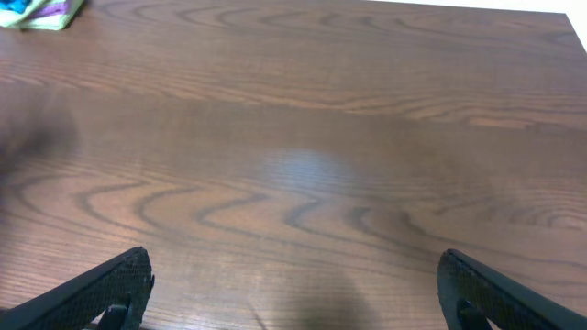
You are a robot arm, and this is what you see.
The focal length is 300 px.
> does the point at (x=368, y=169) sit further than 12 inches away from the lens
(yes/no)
yes
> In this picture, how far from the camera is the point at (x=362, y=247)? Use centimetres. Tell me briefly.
The point at (x=362, y=247) sits 42.4 centimetres from the camera.
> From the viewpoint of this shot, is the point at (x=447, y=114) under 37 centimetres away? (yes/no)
no
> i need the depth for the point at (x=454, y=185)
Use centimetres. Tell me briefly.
The camera is separated from the point at (x=454, y=185) by 47.0 centimetres.
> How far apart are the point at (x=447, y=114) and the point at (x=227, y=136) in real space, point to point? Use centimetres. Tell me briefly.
Straight-line distance, the point at (x=447, y=114) to the point at (x=227, y=136): 39.6 centimetres.
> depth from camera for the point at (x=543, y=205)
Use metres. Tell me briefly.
The z-distance from the camera to the point at (x=543, y=205) is 0.451 metres.
